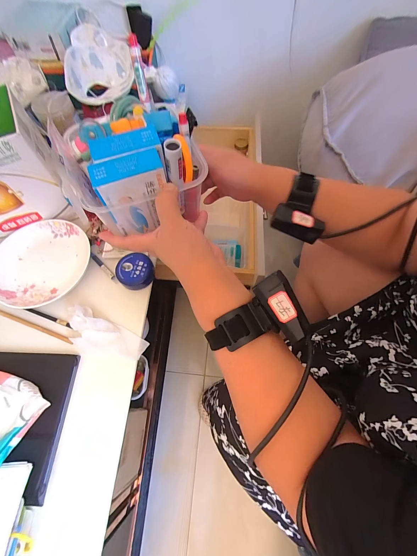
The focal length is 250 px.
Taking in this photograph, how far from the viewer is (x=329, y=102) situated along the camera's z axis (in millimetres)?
507

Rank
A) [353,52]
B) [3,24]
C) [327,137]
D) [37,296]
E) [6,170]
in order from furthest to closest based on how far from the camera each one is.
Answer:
1. [353,52]
2. [3,24]
3. [327,137]
4. [37,296]
5. [6,170]

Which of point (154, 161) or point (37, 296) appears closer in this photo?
point (154, 161)

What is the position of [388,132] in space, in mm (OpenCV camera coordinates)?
(345, -280, 470)

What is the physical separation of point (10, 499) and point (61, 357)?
6.75 inches

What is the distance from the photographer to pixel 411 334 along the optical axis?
0.31 m

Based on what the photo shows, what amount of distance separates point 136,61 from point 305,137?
18.12 inches

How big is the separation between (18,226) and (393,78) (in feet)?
2.51

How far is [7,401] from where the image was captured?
0.34 meters

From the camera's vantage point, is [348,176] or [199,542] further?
[199,542]

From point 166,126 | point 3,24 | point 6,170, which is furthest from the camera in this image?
point 3,24

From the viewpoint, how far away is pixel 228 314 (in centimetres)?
24.9

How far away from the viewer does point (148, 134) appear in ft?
0.84

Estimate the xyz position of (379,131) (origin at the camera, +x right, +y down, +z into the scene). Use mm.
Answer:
(330, -283, 475)

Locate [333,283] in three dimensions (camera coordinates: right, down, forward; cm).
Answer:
(22.6, 0.9, 44.2)

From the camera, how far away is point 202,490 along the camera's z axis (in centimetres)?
67.0

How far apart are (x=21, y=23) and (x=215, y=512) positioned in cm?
127.8

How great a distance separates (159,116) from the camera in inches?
10.86

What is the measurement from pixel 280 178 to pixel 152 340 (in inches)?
19.14

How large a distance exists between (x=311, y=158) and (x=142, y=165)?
0.47 meters

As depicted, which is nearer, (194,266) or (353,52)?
(194,266)

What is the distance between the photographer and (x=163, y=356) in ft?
2.17

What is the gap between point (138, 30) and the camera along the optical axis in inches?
29.43
